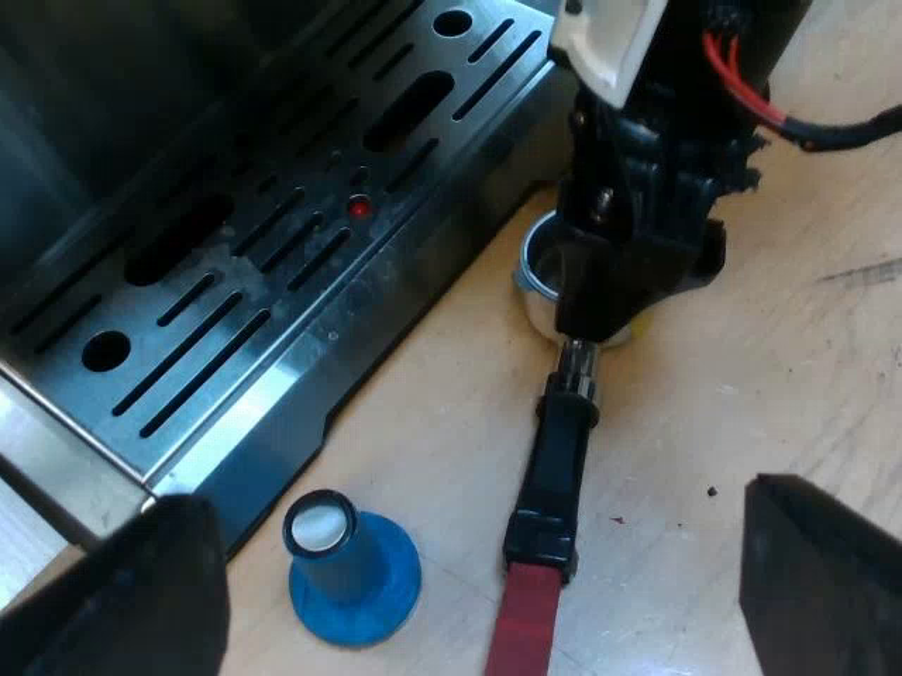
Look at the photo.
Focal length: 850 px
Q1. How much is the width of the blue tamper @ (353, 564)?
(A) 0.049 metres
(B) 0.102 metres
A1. A

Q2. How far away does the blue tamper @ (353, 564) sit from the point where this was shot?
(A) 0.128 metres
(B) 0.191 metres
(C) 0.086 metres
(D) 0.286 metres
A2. D

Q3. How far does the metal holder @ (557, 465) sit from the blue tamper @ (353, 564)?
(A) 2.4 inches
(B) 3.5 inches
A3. B

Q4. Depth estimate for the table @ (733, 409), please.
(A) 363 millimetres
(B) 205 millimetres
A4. A

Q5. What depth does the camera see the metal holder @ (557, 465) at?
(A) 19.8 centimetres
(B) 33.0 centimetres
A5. B

